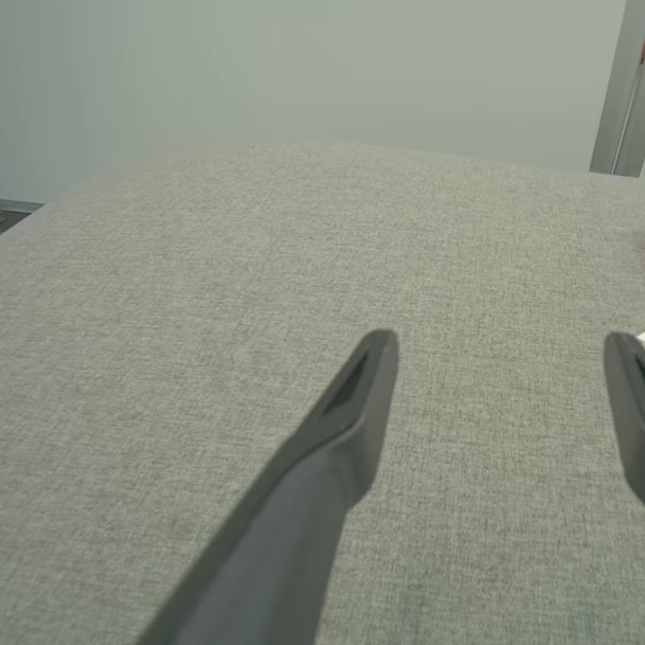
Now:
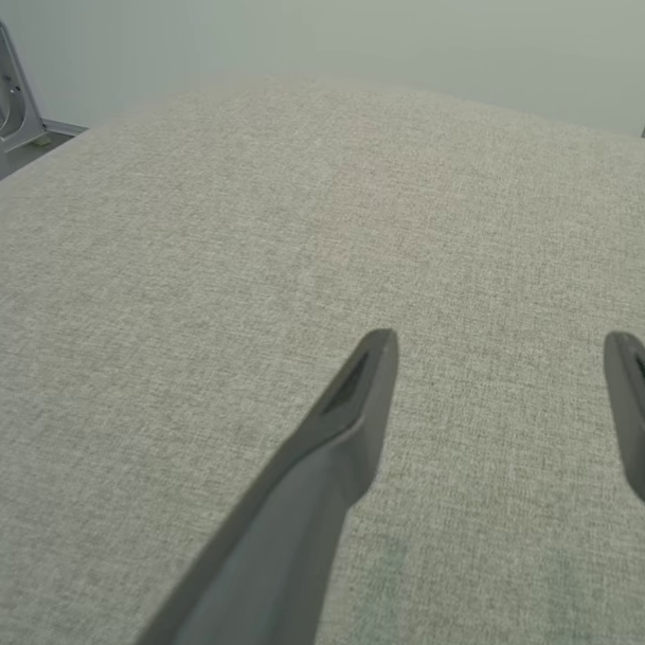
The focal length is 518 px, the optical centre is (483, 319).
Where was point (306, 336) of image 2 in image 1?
[243, 416]
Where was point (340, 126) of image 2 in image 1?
[279, 191]
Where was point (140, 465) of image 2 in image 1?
[73, 573]
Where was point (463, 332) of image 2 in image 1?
[403, 394]
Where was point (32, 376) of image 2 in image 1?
out of view
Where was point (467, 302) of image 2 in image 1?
[407, 362]
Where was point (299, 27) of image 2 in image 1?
[244, 88]
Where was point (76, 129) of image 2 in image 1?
[30, 206]
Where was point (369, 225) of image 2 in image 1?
[307, 291]
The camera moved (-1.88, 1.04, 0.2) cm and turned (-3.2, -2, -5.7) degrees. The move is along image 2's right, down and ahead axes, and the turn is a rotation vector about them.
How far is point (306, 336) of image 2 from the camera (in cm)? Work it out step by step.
In image 1: (243, 416)
Lens distortion: small
With the camera's turn undone = (243, 416) rotated by (3.2, 2, 5.7) degrees = (260, 362)
Parallax in x = 260 - 306 = -46 px
Pixels from centre = 260 - 483 = -223 px
Depth = (focal length * move right - pixels from centre * move ahead) / parallax = (518 * (-1.88) - (-223) * 0.2) / (-46) = (-973.84 - (-44.6)) / (-46) = -929.24 / (-46) = 20.2 cm
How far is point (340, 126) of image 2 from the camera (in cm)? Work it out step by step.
In image 1: (279, 191)
Lens distortion: small
With the camera's turn undone = (279, 191) rotated by (3.2, 2, 5.7) degrees = (312, 143)
Parallax in x = 312 - 340 = -28 px
Pixels from centre = 312 - 483 = -171 px
Depth = (focal length * move right - pixels from centre * move ahead) / parallax = (518 * (-1.88) - (-171) * 0.2) / (-28) = (-973.84 - (-34.2)) / (-28) = -939.64 / (-28) = 33.6 cm
